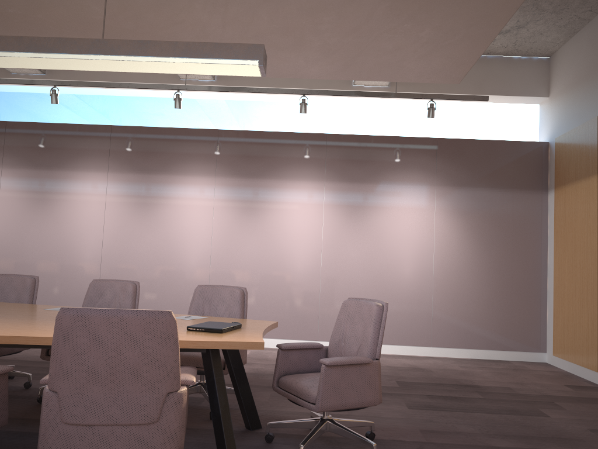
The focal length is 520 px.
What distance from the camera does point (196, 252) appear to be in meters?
7.30

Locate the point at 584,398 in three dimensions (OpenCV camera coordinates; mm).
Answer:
(2786, 1693, 5047)

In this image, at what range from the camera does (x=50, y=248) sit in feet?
24.2

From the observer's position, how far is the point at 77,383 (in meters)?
2.11

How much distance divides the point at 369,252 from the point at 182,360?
3.82 metres

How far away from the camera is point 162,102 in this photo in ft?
25.7

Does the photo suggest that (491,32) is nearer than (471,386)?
Yes

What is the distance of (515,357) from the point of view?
7.05 m

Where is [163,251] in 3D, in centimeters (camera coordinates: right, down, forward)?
(-192, 38, 731)

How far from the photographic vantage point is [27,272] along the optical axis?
24.1ft

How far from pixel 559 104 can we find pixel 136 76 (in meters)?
5.93

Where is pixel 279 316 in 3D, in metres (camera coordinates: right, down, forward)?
(-0.27, 1.28, 7.19)

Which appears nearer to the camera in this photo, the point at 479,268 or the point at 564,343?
the point at 564,343

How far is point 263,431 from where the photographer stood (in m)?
3.61

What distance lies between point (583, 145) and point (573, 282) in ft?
5.47

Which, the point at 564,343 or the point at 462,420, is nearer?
the point at 462,420

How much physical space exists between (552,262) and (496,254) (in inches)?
28.5

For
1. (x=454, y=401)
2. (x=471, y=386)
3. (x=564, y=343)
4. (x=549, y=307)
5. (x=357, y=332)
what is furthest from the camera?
(x=549, y=307)

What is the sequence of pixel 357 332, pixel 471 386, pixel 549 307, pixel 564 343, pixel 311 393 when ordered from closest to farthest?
pixel 311 393, pixel 357 332, pixel 471 386, pixel 564 343, pixel 549 307

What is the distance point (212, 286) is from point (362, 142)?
3.71 metres

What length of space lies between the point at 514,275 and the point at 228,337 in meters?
5.44

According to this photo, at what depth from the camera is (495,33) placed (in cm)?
417

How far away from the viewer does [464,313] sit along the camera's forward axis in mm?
7112
